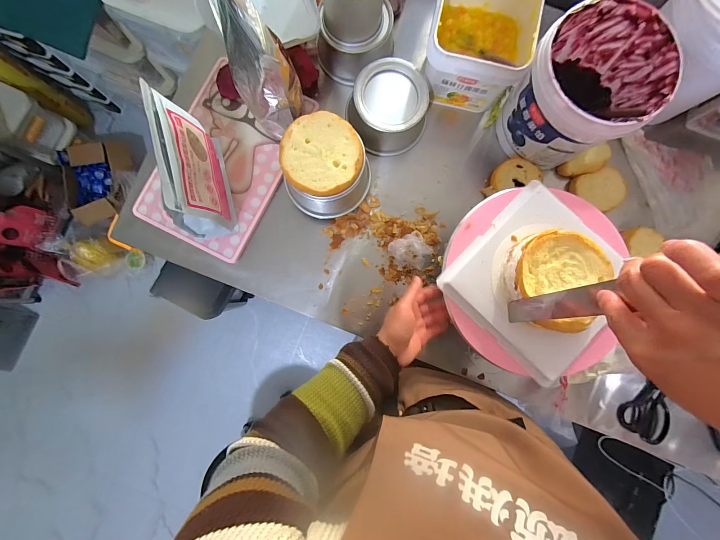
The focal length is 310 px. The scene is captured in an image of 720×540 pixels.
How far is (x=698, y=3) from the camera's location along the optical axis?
1.468 ft

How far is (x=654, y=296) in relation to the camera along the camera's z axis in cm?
20.8

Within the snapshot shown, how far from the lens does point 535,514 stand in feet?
0.732

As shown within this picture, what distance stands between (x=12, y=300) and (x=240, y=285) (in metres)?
1.379

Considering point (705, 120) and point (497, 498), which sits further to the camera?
point (705, 120)

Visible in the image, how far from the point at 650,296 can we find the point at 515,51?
0.560 meters

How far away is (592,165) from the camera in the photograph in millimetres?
597

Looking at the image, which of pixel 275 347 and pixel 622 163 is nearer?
pixel 622 163

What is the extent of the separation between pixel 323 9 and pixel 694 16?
0.572m

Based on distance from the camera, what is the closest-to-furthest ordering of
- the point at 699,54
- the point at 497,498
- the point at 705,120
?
1. the point at 497,498
2. the point at 699,54
3. the point at 705,120

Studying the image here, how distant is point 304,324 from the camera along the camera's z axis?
128.1 cm

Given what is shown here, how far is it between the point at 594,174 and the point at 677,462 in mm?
887

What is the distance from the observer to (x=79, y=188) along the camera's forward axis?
1.230 metres

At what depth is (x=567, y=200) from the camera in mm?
480

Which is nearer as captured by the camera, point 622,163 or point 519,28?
point 519,28

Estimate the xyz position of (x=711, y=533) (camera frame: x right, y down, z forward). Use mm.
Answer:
(921, 691, 803)

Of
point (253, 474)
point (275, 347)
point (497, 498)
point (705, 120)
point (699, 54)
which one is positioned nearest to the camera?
point (497, 498)

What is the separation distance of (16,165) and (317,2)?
4.381ft

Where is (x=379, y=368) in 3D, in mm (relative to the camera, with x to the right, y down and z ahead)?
(25, 130, 406)

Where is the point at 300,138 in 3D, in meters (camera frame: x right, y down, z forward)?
(-0.095, -0.210, 0.488)

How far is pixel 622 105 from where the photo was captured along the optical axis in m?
0.527

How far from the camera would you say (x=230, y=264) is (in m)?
0.585

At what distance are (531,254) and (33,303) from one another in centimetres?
181.0
